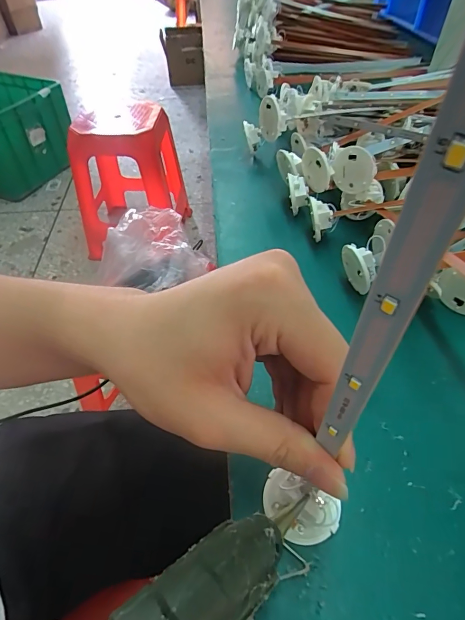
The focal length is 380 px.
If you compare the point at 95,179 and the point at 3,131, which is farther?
the point at 3,131

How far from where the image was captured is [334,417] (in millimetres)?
124

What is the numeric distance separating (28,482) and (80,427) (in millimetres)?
66

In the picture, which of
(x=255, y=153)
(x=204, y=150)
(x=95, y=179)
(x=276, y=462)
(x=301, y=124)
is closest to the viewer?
(x=276, y=462)

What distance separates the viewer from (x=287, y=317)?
0.415 ft

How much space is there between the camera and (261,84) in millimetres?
570

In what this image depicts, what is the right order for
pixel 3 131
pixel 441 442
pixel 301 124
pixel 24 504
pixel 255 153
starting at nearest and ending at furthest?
1. pixel 441 442
2. pixel 24 504
3. pixel 301 124
4. pixel 255 153
5. pixel 3 131

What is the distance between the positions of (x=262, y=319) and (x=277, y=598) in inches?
5.39

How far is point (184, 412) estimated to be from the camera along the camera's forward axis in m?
0.14

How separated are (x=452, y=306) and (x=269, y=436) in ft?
0.69

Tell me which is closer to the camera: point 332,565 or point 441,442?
point 332,565

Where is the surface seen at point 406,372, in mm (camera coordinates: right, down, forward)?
(113, 41, 245)

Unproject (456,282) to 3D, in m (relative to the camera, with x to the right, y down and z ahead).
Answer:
(0.159, -0.020, 0.268)

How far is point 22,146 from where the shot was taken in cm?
177.3

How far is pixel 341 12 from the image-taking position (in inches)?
30.43

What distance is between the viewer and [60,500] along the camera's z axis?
1.026 ft

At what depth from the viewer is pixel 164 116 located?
4.576ft

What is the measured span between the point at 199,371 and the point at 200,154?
84.82 inches

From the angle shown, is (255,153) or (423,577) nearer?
(423,577)

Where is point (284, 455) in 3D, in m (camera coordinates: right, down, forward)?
(0.020, 0.055, 0.143)

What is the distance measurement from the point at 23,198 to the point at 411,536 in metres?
2.06

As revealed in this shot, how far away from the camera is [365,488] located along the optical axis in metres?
0.20

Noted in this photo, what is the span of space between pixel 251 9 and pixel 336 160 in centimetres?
58.6
